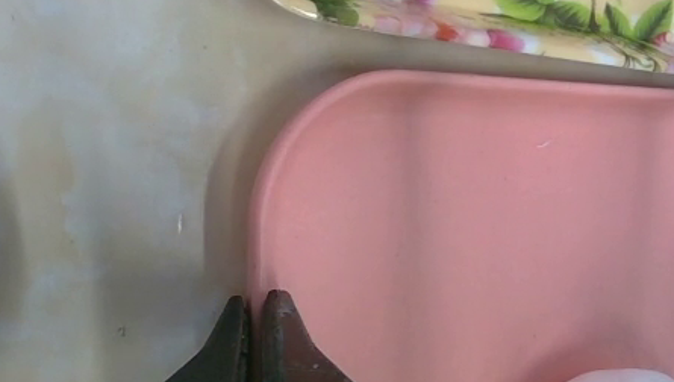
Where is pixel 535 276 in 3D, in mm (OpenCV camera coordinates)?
(55, 24, 189)

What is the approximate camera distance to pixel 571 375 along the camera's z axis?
200 mm

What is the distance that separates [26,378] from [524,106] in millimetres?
139

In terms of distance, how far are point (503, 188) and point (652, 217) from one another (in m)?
0.058

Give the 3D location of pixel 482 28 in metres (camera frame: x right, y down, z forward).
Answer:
(0.033, -0.037, 0.157)

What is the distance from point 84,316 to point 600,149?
0.478 ft

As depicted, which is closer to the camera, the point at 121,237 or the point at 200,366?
the point at 200,366

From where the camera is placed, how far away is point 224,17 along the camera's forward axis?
0.468 feet

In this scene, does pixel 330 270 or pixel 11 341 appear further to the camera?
pixel 330 270

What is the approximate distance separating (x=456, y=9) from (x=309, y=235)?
0.066 m

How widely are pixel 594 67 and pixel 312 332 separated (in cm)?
10.7

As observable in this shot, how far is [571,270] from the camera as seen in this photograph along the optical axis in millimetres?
195

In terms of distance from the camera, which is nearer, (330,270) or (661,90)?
(330,270)

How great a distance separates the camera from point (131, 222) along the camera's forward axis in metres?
0.137

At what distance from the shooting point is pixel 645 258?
0.208 m

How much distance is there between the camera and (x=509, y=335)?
0.615 ft

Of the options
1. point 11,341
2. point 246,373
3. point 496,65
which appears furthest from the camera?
point 496,65

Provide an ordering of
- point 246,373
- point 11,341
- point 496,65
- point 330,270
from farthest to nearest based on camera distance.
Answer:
point 496,65, point 330,270, point 11,341, point 246,373

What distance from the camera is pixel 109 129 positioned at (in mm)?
133

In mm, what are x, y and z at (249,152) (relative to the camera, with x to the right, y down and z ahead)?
(-20, -9, 148)

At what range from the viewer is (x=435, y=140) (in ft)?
0.551

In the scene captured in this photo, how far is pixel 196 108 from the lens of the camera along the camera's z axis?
14.1 cm

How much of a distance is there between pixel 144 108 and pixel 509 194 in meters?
0.099
